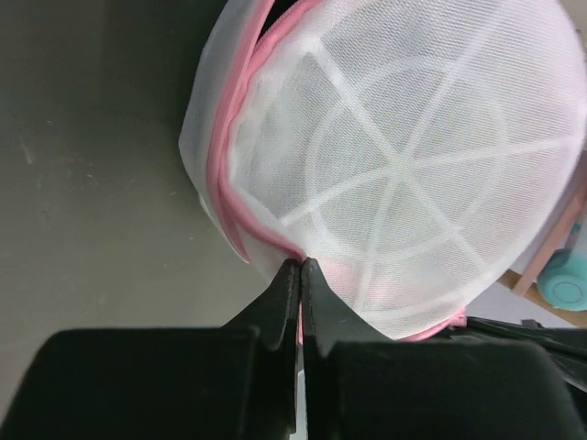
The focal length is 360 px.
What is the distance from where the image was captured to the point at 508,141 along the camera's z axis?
0.544 feet

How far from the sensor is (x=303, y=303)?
9.8cm

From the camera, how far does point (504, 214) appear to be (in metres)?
0.18

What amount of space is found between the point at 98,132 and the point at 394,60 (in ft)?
0.43

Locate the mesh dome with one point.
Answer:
(404, 165)

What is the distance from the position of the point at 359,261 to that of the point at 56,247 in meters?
0.14

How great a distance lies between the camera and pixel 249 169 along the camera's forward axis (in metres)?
0.14

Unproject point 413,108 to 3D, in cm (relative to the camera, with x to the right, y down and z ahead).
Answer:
(4.9, -4.8, 15.1)

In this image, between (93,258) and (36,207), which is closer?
(36,207)

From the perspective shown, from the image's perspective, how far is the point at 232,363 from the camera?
0.03 meters

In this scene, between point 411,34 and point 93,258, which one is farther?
point 93,258

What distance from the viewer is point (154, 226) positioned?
20.7cm

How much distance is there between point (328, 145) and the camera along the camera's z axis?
145 mm

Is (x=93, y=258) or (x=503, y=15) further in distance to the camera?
(x=93, y=258)

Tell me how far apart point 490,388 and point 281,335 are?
4.6cm

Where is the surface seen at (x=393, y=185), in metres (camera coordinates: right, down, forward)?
(0.042, -0.015, 0.159)

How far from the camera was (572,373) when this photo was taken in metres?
0.18

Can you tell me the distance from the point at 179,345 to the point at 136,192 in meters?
0.17
